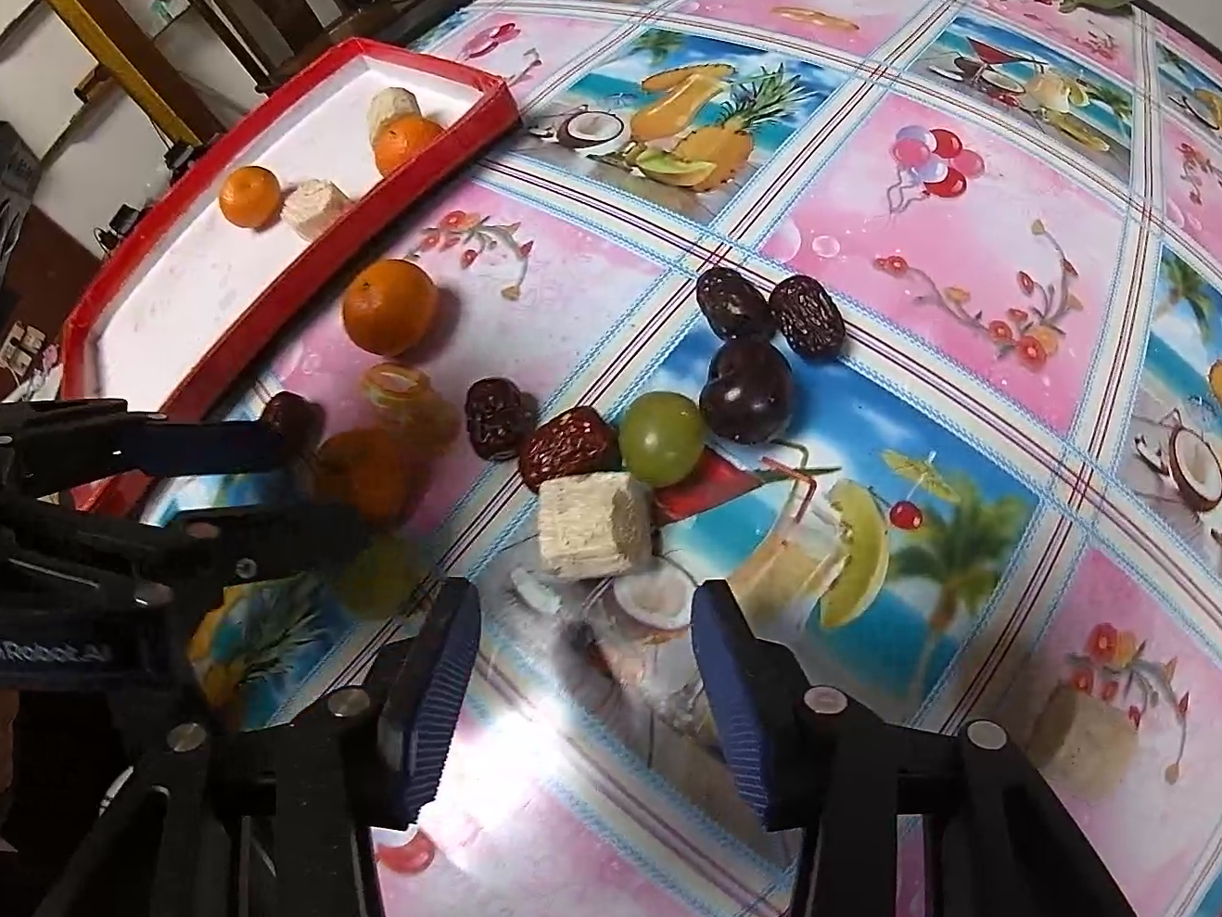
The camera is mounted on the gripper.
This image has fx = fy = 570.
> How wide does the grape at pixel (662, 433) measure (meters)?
0.023 meters
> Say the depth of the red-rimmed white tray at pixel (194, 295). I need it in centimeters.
27.3 centimeters
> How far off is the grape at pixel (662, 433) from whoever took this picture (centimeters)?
14.9 centimeters
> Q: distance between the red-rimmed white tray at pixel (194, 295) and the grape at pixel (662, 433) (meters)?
0.293 meters
